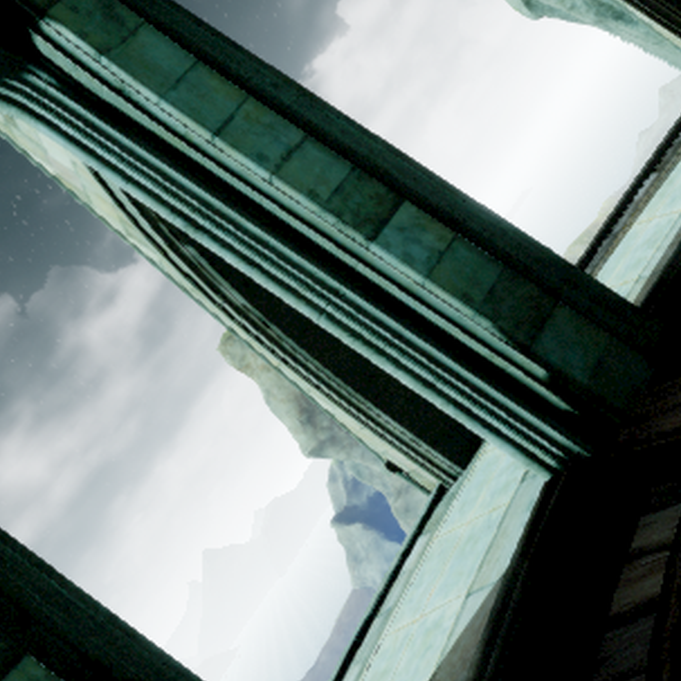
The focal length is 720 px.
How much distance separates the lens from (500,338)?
178 inches

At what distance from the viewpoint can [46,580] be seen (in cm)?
342

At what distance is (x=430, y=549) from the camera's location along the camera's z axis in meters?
7.18

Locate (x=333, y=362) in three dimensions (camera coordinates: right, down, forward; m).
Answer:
(-0.06, 0.22, 7.87)

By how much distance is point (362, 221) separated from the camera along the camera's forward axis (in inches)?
180

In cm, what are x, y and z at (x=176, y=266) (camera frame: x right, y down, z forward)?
(-165, -78, 735)

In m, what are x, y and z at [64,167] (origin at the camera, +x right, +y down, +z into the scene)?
(-2.71, -1.73, 7.09)

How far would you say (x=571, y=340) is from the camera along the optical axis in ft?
14.8

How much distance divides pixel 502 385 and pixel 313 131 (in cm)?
215

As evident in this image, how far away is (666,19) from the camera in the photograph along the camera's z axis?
7.60 meters

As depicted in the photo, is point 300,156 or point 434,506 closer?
point 300,156

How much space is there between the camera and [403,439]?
8046 mm

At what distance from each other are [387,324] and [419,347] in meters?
0.26

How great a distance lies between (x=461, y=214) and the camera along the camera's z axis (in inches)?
193

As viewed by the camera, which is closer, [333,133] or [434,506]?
[333,133]

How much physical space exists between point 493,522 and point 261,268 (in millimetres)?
2658

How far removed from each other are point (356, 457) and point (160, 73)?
1807 inches

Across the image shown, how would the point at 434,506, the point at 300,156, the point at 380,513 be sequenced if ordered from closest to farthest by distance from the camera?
the point at 300,156, the point at 434,506, the point at 380,513

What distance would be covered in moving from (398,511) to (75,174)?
4071 cm

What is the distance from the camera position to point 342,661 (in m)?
7.38

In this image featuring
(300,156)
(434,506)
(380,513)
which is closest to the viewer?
(300,156)

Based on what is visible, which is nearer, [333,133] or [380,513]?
[333,133]

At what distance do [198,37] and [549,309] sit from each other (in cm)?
313
